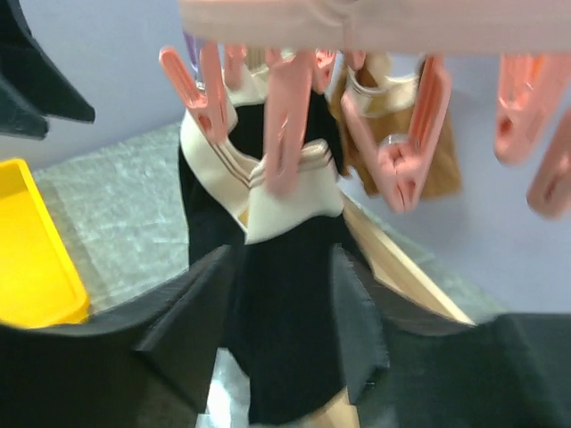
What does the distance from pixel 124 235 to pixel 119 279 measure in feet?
0.29

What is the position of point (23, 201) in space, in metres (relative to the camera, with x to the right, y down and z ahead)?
(-0.477, -0.018, 0.614)

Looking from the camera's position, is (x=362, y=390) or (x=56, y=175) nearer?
(x=362, y=390)

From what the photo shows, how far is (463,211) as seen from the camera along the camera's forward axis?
51.5cm

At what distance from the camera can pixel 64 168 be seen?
0.69m

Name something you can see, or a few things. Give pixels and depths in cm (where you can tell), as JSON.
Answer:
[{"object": "waistband", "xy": [294, 203], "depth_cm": 17.6}, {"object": "black fabric", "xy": [282, 258]}, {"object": "pink peg", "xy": [286, 120], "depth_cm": 14.6}]

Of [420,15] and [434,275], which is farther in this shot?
[434,275]

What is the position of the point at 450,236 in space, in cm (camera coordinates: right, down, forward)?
(24.8, 3.8, 54.9)

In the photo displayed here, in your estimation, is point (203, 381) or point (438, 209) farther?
point (438, 209)

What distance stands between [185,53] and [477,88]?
0.62 meters

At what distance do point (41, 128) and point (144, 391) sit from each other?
21.9 centimetres

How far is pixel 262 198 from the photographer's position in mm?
177

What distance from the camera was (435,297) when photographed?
0.47 metres

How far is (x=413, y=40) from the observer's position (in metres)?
0.10

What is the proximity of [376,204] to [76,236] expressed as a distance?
0.51 meters

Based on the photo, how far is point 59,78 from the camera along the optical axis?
0.956 ft

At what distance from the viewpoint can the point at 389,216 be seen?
2.046ft

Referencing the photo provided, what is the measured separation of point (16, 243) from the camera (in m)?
0.55
